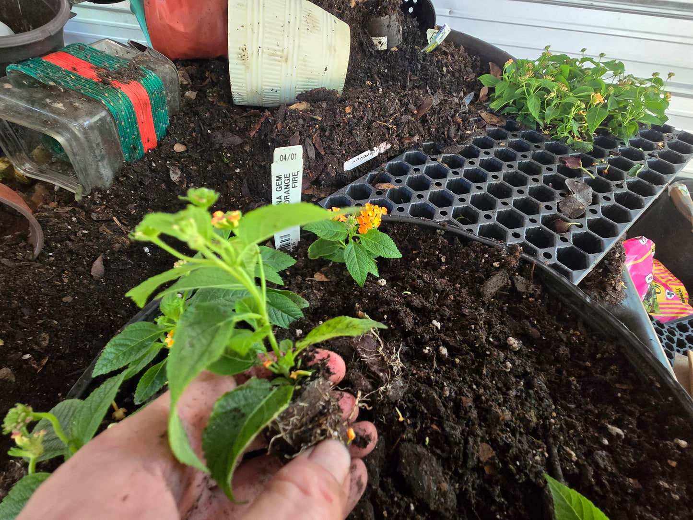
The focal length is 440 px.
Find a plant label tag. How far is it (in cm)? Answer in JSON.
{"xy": [287, 188], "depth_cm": 39.0}
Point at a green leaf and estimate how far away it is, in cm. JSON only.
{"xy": [193, 360], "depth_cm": 18.7}
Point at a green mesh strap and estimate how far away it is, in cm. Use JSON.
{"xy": [107, 91], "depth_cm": 43.4}
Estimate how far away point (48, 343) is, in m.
0.376
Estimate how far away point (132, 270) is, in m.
0.435
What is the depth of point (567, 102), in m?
0.543
